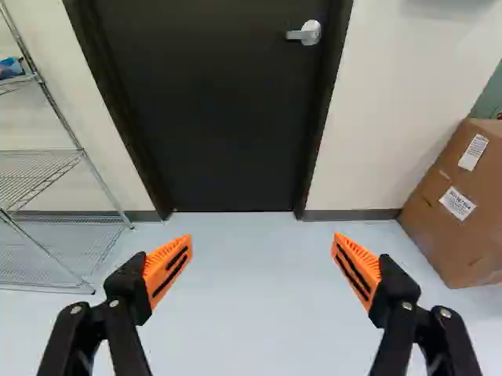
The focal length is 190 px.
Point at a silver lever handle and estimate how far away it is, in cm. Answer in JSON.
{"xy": [306, 33], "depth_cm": 69.1}
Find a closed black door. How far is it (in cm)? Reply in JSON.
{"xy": [212, 117], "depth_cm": 94.6}
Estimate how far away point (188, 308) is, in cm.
88.2
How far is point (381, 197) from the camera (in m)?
1.193
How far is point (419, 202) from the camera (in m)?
1.112
